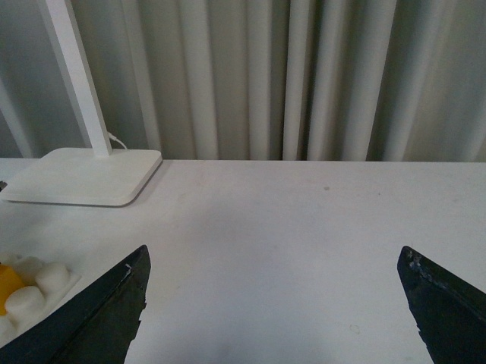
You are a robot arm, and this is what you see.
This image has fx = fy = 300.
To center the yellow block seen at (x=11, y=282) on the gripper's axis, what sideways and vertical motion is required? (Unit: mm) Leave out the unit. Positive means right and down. [-209, 132]
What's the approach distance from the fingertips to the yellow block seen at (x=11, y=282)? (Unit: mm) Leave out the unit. 105
